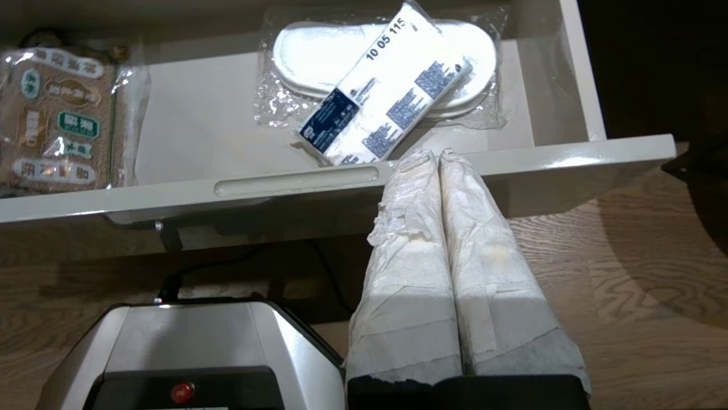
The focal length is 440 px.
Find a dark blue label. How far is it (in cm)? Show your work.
Location: (338, 109)
Endpoints: (310, 143), (347, 97)
Apparent size = sqrt((347 - 310)^2 + (143 - 97)^2) = 59 px
Real size ≈ 6.6 cm
Depth = focal length * real size / apparent size = 440 * 6.6 / 59 = 49.2 cm
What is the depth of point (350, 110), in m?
0.471
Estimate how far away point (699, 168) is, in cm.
86.2
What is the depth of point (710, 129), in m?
0.885
